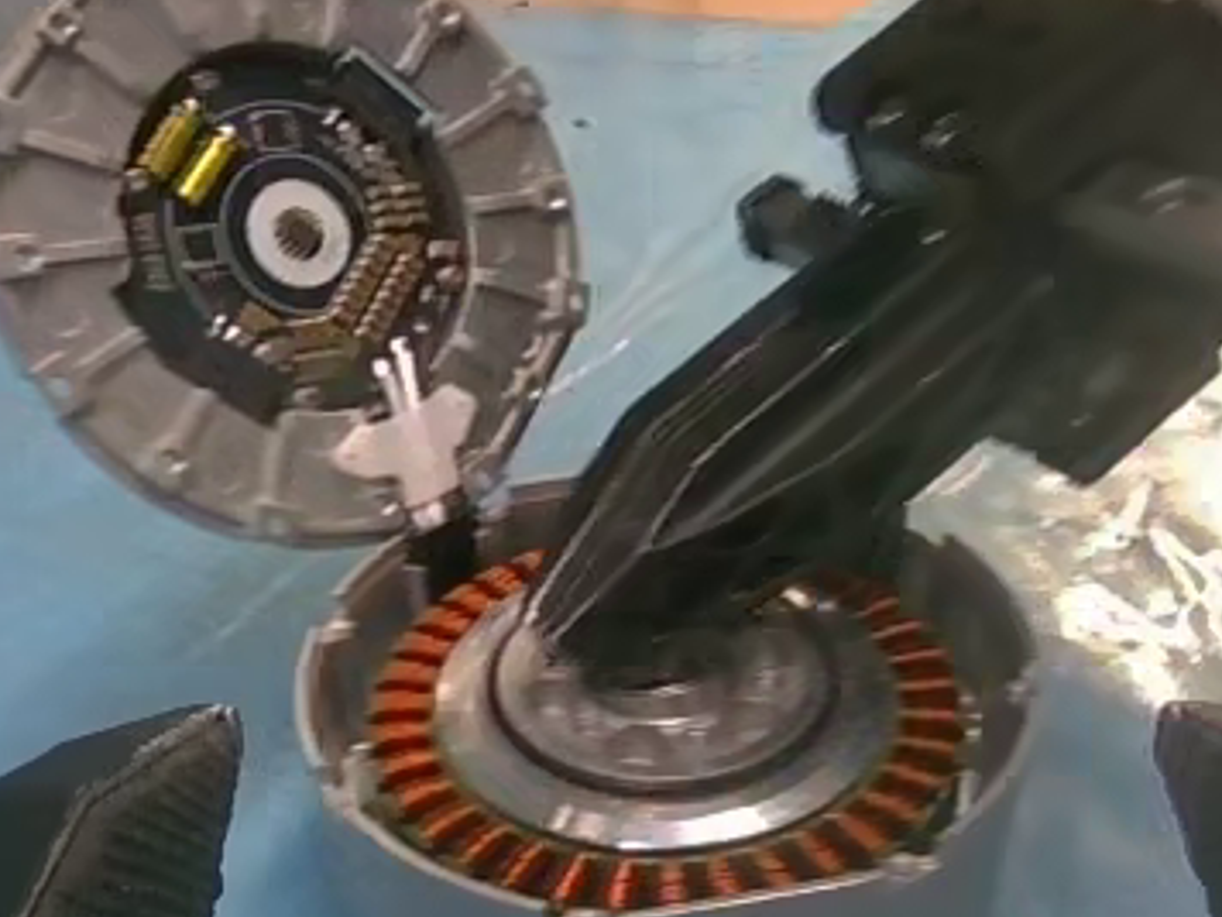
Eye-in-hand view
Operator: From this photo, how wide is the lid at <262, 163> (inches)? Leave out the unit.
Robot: 3.0
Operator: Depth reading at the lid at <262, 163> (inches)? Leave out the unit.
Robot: 6.8
